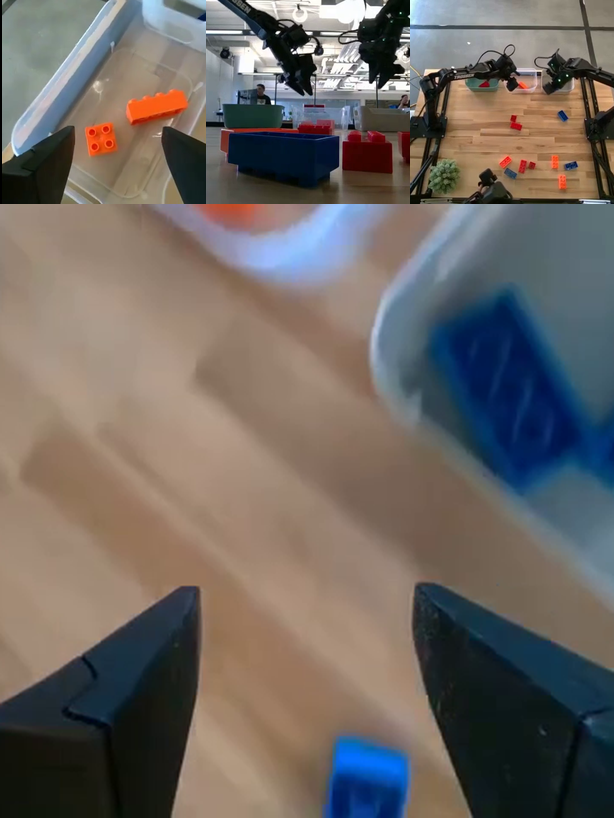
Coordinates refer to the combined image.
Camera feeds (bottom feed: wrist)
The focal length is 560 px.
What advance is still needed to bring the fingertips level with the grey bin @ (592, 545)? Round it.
11 centimeters
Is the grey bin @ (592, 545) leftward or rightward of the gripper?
Right
